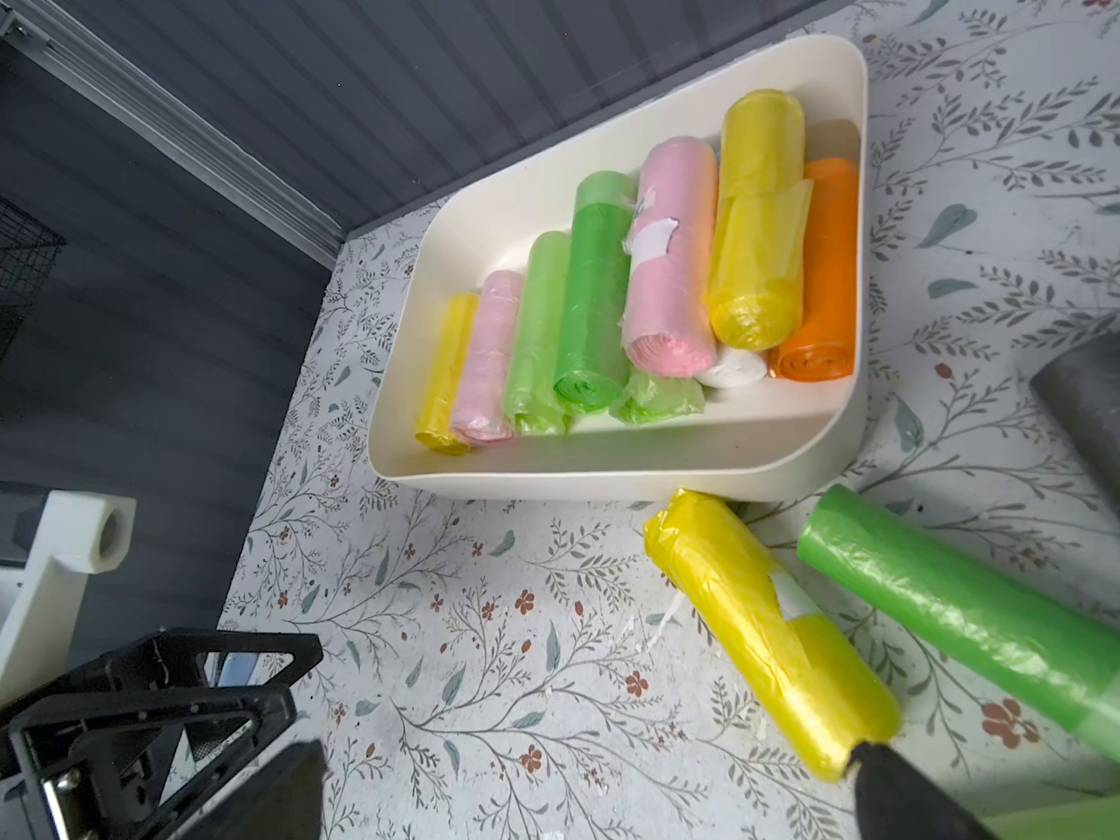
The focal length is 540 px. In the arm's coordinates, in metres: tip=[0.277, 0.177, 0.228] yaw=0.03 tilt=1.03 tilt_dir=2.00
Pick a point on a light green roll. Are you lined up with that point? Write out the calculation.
Light green roll: at (534, 407)
Spot straight below the gripper: (818, 762)
Gap right in the image ≈ -0.157 m
Gap up in the image ≈ 0.208 m
Image right, in the arm's axes = (cos(yaw), sin(yaw)) = (cos(0.03), sin(0.03)) = (1.000, 0.030)
Image up, in the arm's axes = (-sin(yaw), cos(yaw)) = (-0.030, 1.000)
Move = gap right × image right + gap up × image up = -0.157 × (1.000, 0.030) + 0.208 × (-0.030, 1.000) = (-0.163, 0.203) m
New position = tip + move = (0.277, 0.177) + (-0.163, 0.203) = (0.114, 0.380) m
Length of the move = √((-0.163)² + 0.203²) = 0.260 m
Lined up (within 0.02 m)? 0.260 ≥ 0.02, so no
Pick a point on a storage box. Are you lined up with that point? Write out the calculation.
Storage box: at (773, 427)
Spot straight below the gripper: (818, 762)
Gap right in the image ≈ -0.005 m
Gap up in the image ≈ 0.170 m
Image right, in the arm's axes = (cos(yaw), sin(yaw)) = (cos(0.03), sin(0.03)) = (1.000, 0.030)
Image up, in the arm's axes = (-sin(yaw), cos(yaw)) = (-0.030, 1.000)
Move = gap right × image right + gap up × image up = -0.005 × (1.000, 0.030) + 0.170 × (-0.030, 1.000) = (-0.010, 0.170) m
New position = tip + move = (0.277, 0.177) + (-0.010, 0.170) = (0.267, 0.347) m
Length of the move = √((-0.010)² + 0.170²) = 0.170 m
Lined up (within 0.02 m)? 0.170 ≥ 0.02, so no
